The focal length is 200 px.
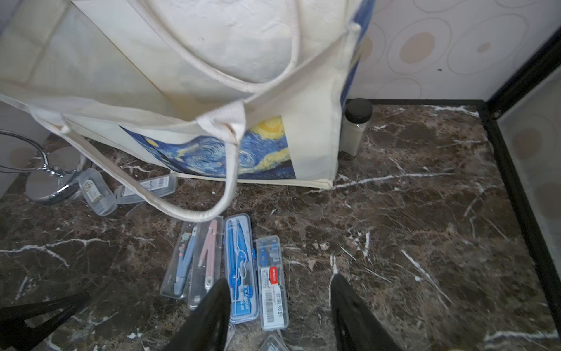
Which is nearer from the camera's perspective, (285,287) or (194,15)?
(194,15)

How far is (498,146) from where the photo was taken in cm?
39.3

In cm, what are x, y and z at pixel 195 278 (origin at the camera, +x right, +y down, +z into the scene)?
(-14.2, 16.5, 33.2)

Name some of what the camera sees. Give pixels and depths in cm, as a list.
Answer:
- black lid (358, 109): 32.3 cm

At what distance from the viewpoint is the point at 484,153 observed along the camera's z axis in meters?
0.369

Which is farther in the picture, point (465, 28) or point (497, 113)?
point (497, 113)

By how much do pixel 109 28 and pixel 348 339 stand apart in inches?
15.98

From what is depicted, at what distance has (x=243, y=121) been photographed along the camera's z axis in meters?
0.139

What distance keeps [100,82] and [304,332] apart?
446mm

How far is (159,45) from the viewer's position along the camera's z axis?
28.1cm

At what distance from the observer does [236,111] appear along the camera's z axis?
0.438 ft

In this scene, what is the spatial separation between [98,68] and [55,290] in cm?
39.6

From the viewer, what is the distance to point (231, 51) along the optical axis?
286mm

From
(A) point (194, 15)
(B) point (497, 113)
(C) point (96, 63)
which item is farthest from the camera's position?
(B) point (497, 113)

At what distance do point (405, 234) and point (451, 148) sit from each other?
19.7 cm

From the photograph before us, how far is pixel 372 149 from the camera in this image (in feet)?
1.335

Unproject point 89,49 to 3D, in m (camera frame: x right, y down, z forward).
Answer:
(-0.255, -0.156, 0.263)

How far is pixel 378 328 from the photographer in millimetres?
63
